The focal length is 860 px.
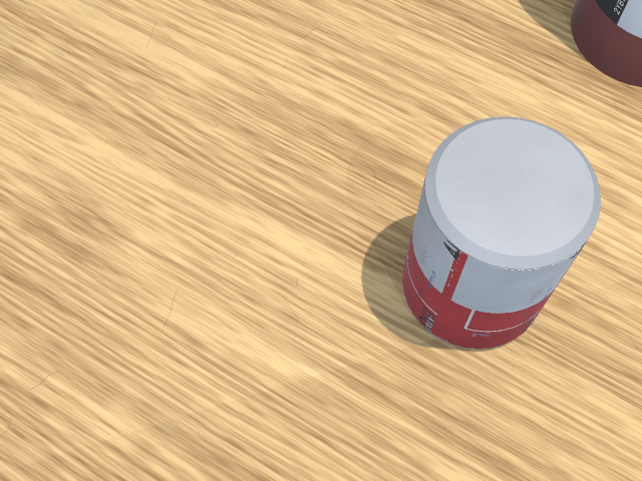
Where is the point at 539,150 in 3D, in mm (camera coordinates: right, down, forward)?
(93, -38, 374)

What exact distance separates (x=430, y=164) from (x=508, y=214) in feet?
0.13

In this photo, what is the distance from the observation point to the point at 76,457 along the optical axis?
0.42m

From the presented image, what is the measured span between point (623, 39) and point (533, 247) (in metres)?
0.20

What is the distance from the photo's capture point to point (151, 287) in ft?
1.52

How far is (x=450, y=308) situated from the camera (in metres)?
0.41

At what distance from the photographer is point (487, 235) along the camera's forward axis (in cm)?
35.6

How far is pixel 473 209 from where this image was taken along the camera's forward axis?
0.36 m

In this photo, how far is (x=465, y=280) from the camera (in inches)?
14.81

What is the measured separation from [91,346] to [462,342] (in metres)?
0.19

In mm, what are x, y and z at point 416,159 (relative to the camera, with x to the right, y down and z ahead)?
(55, -46, 499)

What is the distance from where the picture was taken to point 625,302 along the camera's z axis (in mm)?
462

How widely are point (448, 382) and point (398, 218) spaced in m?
0.10

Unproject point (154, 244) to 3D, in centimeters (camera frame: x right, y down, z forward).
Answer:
(-9.2, 0.2, 47.5)

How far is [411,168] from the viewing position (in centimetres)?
49.7

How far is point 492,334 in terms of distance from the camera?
426mm

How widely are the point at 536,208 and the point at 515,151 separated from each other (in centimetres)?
2.8
